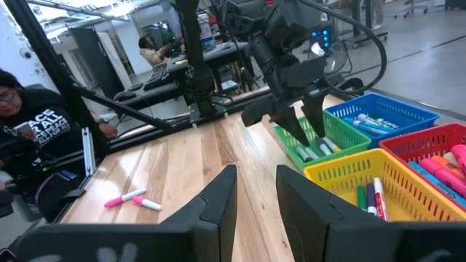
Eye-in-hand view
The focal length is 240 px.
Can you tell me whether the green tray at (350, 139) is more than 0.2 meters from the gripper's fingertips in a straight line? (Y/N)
Y.
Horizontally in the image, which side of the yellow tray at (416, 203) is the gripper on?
Left.
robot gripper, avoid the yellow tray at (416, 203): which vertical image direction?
Up.
